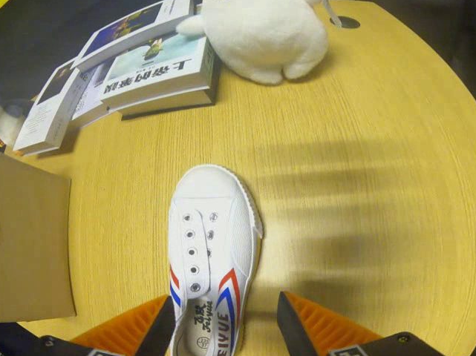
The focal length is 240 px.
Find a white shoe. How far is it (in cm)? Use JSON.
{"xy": [213, 216], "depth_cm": 21.2}
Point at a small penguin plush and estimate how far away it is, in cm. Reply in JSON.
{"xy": [263, 30], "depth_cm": 18.3}
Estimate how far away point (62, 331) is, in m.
0.297
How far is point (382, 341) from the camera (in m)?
0.068
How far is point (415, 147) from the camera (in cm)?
21.3
